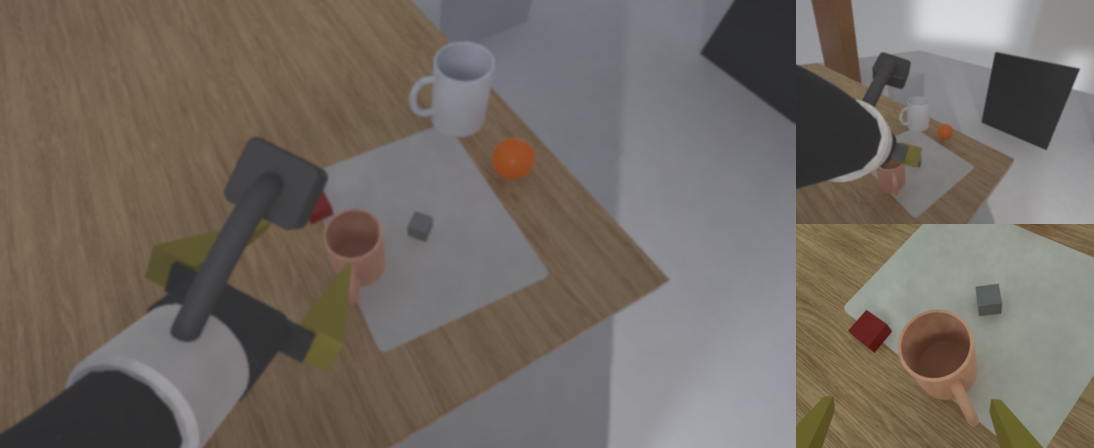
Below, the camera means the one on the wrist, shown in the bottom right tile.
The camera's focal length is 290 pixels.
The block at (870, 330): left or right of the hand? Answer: Left!
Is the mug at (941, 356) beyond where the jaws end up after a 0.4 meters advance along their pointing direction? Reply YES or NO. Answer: NO.
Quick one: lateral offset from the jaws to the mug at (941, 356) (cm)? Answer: Close to 3.0 centimeters to the right.
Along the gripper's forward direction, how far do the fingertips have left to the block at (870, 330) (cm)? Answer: 19.3 centimeters from the fingertips.
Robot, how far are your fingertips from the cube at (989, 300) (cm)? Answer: Estimated at 20.4 centimeters.
